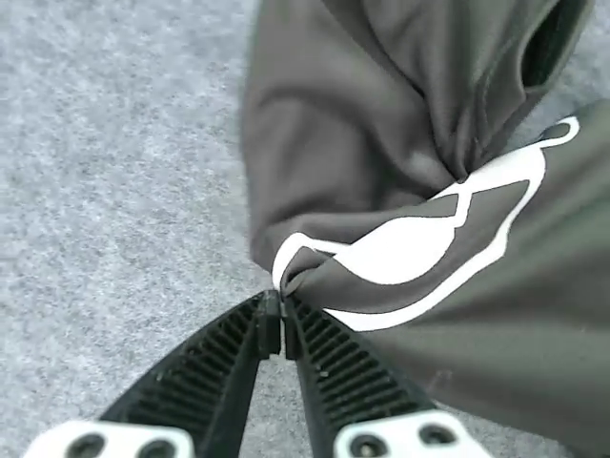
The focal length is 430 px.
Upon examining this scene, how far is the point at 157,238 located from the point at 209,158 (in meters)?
0.038

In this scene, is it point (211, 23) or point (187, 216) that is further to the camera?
point (187, 216)

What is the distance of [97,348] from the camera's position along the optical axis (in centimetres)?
18.4

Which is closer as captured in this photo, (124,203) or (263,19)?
(263,19)

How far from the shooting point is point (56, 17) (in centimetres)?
14.5

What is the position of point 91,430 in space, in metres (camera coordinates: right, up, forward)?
(-0.034, -0.034, 0.072)

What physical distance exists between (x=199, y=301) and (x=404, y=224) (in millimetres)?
88

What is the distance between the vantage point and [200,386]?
0.089 m

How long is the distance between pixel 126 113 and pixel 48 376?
11.9 cm

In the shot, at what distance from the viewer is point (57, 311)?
0.586 ft

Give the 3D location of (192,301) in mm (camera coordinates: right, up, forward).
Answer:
(-42, -31, 178)

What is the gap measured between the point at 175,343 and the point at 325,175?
9.6 centimetres

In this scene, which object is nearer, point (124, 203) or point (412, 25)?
point (412, 25)

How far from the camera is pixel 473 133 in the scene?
0.486 ft

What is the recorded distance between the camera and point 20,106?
15.4cm

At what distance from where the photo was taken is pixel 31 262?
172 mm

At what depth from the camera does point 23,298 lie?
177 mm

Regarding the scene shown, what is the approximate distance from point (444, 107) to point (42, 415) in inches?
8.27

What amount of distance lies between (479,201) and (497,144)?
0.073ft

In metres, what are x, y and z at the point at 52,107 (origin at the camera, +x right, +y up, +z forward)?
(-0.086, 0.042, 0.154)

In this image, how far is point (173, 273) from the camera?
0.174m
